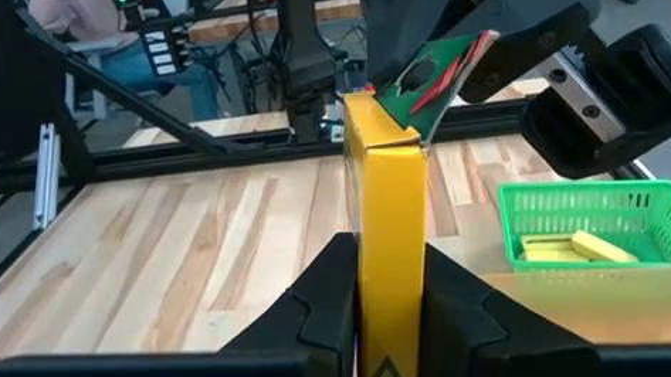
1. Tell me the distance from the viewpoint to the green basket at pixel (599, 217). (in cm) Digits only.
43
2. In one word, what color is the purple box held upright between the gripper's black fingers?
Yellow
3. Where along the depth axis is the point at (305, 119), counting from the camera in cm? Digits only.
65
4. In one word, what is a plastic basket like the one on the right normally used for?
Storage
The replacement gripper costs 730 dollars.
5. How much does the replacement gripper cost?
730 dollars
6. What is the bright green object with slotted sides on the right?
It is a plastic basket.
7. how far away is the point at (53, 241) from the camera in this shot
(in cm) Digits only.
60
